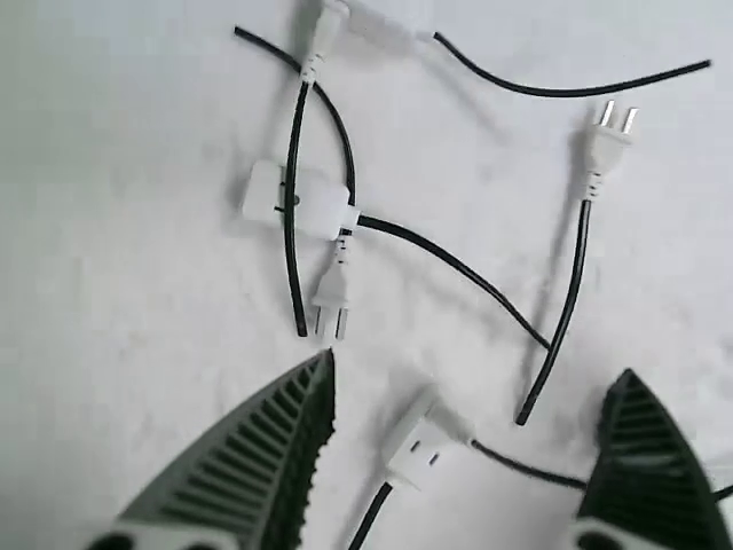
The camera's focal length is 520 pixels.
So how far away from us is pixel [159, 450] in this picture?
27.2 cm.
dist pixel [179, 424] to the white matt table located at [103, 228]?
10.6 cm.
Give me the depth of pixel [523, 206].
26.0 cm.
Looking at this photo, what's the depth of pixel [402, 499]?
28.4 cm.
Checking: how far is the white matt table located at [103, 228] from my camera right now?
25.2 cm.
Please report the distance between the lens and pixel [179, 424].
27.1 cm.
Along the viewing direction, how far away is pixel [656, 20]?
24.6 cm.
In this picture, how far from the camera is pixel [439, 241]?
26.8 cm.
